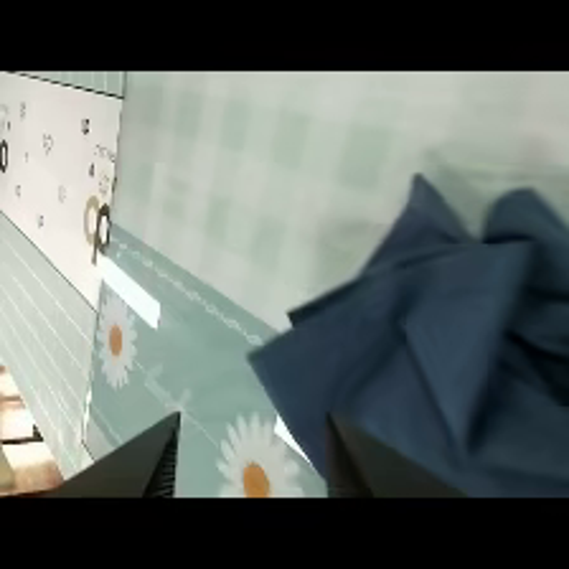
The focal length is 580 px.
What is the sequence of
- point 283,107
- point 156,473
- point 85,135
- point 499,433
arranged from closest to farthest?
point 156,473 → point 499,433 → point 283,107 → point 85,135

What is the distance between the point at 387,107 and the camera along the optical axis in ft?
1.12

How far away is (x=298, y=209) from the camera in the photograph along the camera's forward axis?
16.43 inches

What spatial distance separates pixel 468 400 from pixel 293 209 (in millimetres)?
191

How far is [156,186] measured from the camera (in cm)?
60.4

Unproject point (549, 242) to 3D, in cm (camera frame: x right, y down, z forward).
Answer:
(13.9, -3.4, 26.9)

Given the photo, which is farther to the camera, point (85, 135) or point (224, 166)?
point (85, 135)

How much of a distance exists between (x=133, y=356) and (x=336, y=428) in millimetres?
529

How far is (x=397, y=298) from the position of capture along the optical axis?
12.75 inches

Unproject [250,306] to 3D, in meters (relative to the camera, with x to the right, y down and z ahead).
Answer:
(0.003, -0.008, 0.479)

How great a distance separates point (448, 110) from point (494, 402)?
154 millimetres

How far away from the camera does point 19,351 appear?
112.8cm

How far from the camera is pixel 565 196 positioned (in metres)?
0.26

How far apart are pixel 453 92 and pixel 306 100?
0.398 feet

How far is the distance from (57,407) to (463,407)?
0.78 metres

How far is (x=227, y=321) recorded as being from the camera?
51.0 centimetres

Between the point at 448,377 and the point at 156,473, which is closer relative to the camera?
the point at 156,473

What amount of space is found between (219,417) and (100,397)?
301 millimetres

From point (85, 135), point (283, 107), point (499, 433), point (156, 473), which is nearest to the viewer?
point (156, 473)

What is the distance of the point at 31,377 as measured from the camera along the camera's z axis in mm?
1061

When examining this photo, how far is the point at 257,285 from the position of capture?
1.535 feet

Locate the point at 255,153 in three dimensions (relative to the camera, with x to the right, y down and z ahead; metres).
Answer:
(0.006, -0.127, 0.455)

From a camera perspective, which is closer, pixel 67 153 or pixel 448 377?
pixel 448 377
